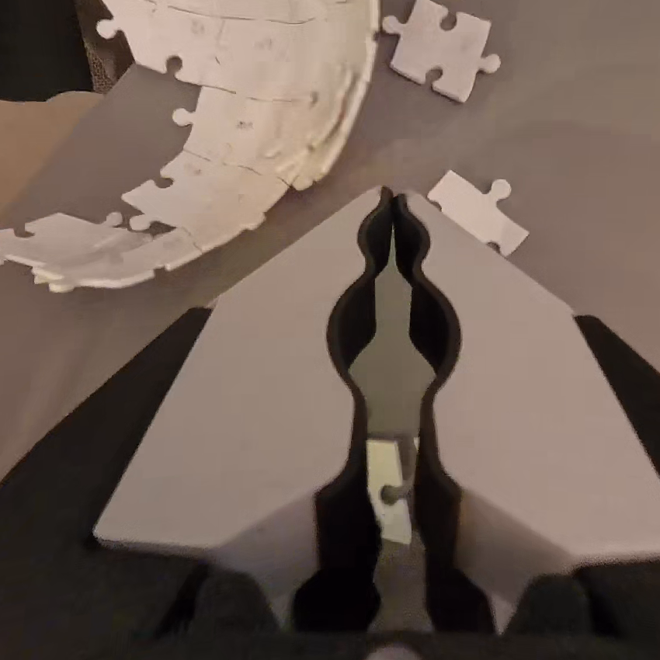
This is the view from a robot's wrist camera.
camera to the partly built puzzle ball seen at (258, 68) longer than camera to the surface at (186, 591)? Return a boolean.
True
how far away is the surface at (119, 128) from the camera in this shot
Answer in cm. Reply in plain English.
That's 21.9 cm.
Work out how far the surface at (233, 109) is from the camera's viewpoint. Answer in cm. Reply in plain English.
The surface at (233, 109) sits about 20.0 cm away.
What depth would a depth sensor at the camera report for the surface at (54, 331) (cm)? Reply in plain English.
About 21.5 cm from the camera.
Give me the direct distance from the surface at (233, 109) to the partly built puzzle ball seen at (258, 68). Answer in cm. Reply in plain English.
I get 1.5 cm.
